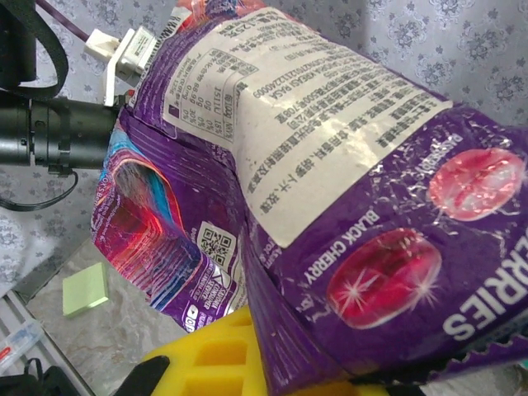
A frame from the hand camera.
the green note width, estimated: 8.6 cm.
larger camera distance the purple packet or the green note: The green note.
